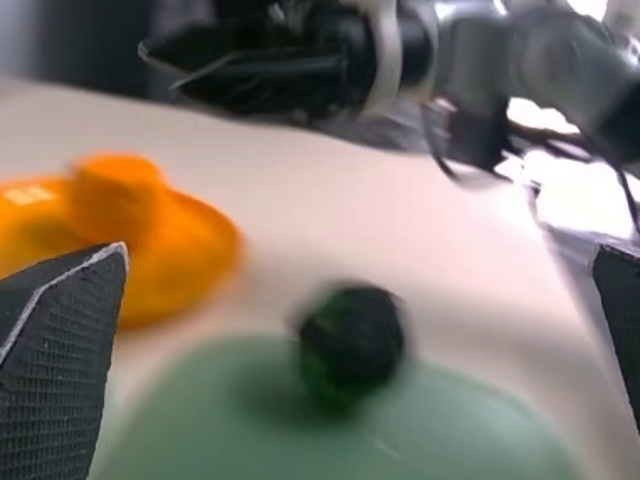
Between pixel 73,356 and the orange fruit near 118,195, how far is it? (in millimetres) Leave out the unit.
365
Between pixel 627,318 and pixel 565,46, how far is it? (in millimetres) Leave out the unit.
301
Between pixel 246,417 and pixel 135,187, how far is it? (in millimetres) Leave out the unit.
188
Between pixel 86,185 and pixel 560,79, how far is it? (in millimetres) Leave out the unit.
294
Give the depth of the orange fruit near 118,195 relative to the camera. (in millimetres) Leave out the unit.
427
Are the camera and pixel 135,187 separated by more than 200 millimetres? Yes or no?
yes
